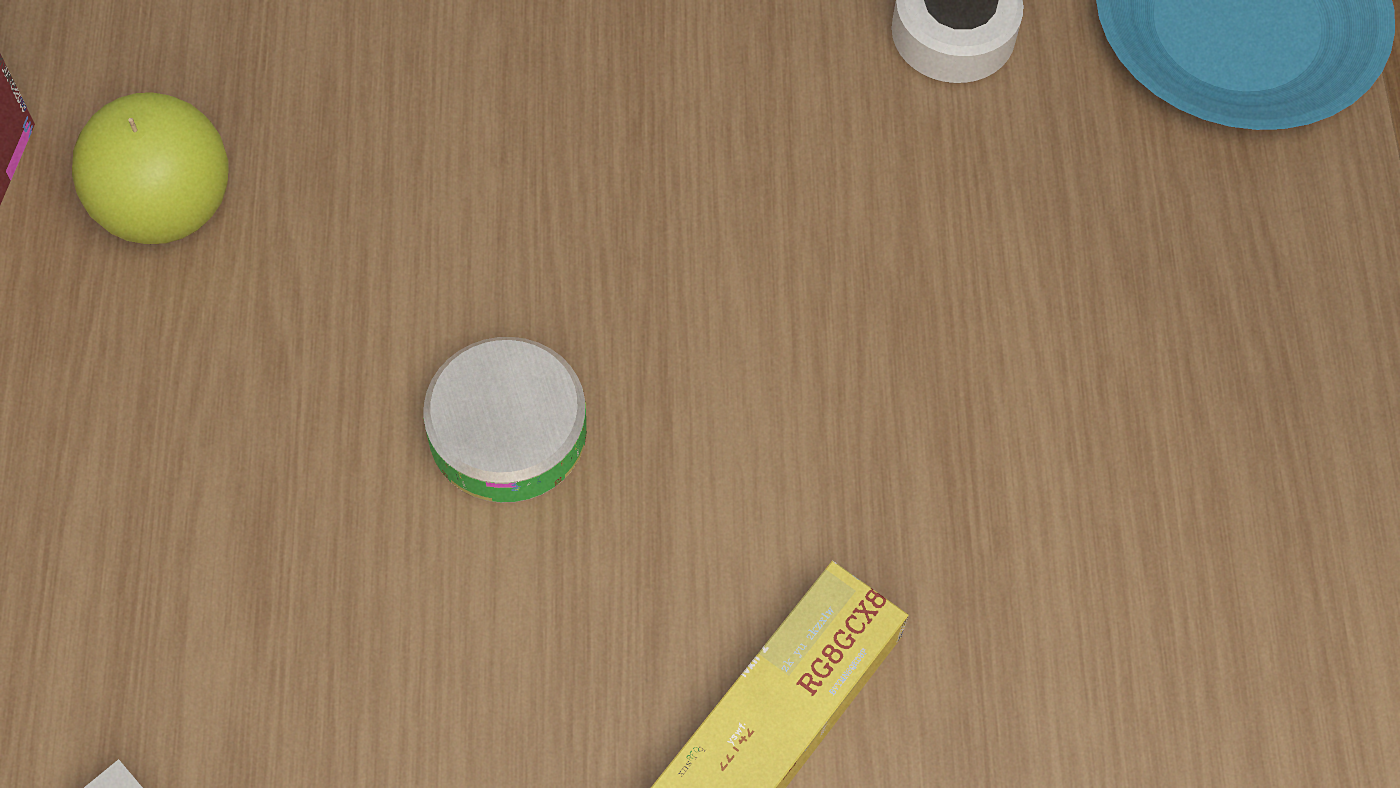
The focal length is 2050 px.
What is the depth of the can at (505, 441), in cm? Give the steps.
Real span ≈ 8.8 cm
Opposite edges: (505, 337), (505, 502)
Apparent span = 502 - 337 = 165 px
Depth = focal length × real span / apparent span = 2050 × 8.8 / 165 = 109.3 cm
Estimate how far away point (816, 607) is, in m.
1.027
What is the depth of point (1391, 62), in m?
2.136
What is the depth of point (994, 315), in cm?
114.3
